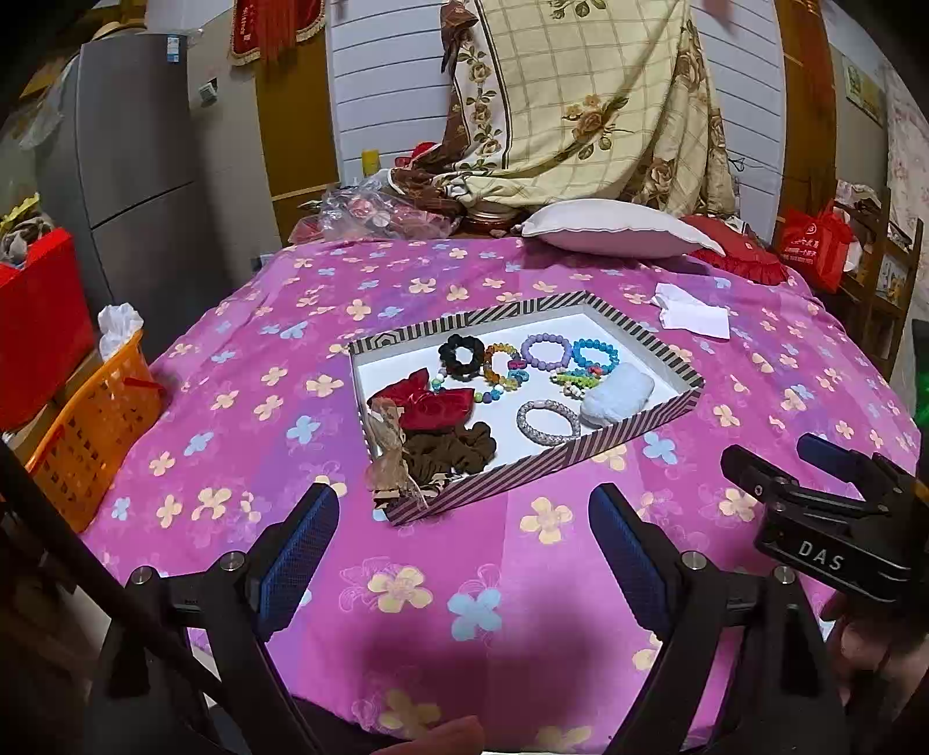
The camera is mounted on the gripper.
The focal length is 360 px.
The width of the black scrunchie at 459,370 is 0.05 m.
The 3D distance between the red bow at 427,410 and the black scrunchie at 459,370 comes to 0.08 m.
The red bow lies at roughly 0.31 m from the camera.
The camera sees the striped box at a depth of 0.25 m.
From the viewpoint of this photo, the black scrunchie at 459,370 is 0.38 m away.
